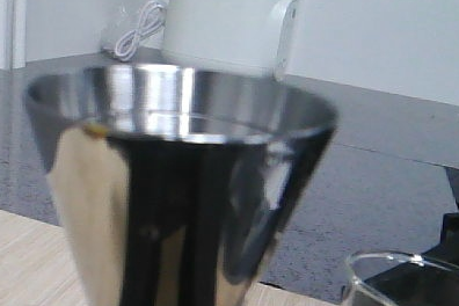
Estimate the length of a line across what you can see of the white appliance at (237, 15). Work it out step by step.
Physical span ≈ 20.5 cm
Endpoints: (168, 7), (292, 22)
Span in pixels = sqrt((292 - 168)^2 + (22 - 7)^2) = 125 px
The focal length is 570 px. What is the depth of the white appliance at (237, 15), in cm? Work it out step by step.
Depth = focal length * physical span / span in pixels = 570 * 20.5 / 125 = 93.5 cm
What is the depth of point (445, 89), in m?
1.138
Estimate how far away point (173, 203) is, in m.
0.075
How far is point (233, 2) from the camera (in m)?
0.890
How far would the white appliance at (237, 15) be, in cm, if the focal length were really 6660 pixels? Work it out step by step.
Depth = focal length * physical span / span in pixels = 6660 * 20.5 / 125 = 1092.2 cm
